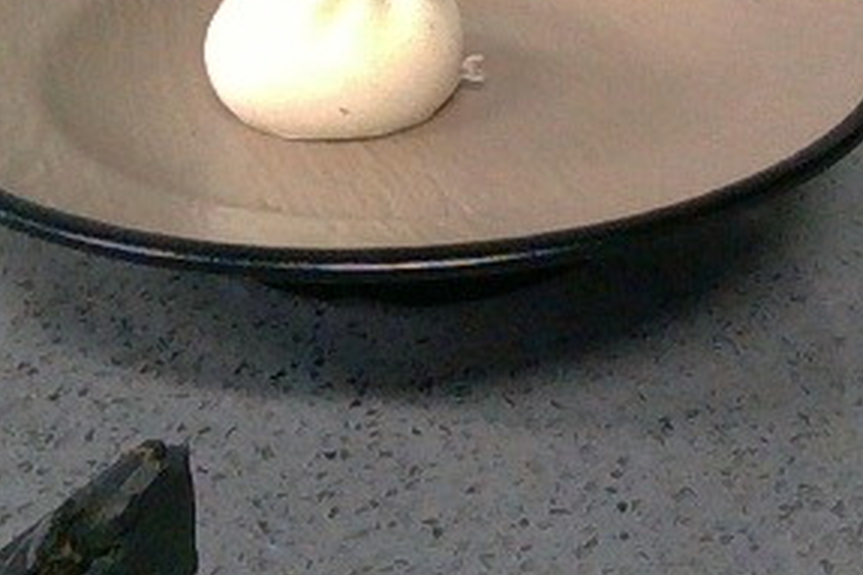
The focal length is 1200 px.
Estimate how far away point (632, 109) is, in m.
0.280
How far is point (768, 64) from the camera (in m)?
0.270
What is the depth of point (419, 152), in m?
0.259
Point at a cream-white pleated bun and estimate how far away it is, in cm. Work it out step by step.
Location: (332, 43)
Edge pixels: (208, 36), (461, 36)
Size in the image = 461 − 208 = 253 px
True size ≈ 5.5 cm
Depth = focal length × true size ÷ size in the image = 1200 × 5.5 ÷ 253 = 26.1 cm
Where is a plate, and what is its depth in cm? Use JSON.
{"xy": [687, 58], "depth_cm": 29.5}
